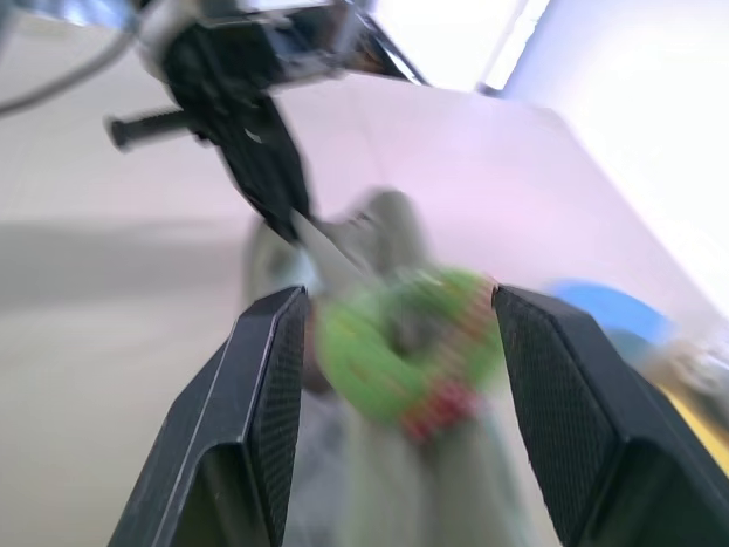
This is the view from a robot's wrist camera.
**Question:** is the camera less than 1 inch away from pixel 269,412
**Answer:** no

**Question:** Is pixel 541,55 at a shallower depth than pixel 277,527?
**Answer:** no

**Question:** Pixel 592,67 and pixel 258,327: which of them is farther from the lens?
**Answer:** pixel 592,67

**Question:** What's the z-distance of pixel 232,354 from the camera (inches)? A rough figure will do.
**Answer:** 3 inches

